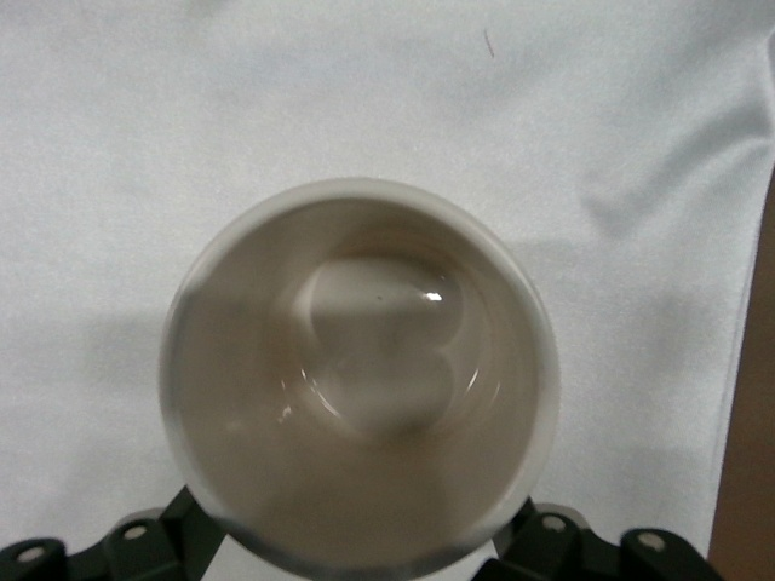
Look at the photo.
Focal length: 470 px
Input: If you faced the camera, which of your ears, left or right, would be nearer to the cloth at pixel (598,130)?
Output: left
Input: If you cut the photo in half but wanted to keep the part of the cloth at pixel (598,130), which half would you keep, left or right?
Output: right
